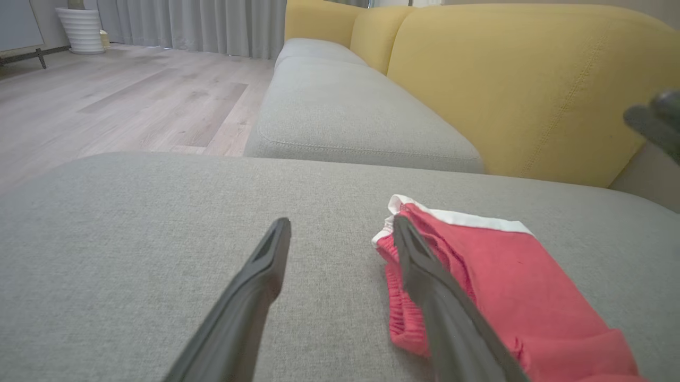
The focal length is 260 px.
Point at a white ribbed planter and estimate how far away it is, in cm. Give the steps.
Pixel: (78, 20)
Opposite edges: (66, 32), (99, 27)
Size in pixels = √((99 - 66)² + (32 - 27)²) = 33 px
Actual size ≈ 28.8 cm
Distance = focal length × actual size / size in pixels = 260 × 28.8 / 33 = 226.9 cm
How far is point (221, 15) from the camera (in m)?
2.90
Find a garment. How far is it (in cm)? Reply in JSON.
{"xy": [565, 346], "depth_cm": 13.2}
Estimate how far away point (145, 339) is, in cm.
15.0
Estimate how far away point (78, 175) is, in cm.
28.6
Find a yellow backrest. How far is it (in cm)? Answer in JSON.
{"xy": [527, 72], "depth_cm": 55.8}
